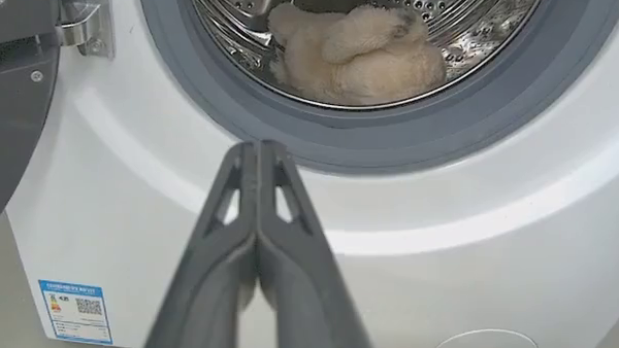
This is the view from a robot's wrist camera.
So how far away from us is the spot at [478, 146] in this picture?
~0.427m.
Tell me how far into the scene the spot at [411, 167] sits, measured from the camera.
~0.446m.
Say the depth of the white washing machine at [578, 180].
~0.436m.
Tell me how far into the scene the cream-beige plush laundry at [356, 57] sits, measured from the camera.
~0.560m.
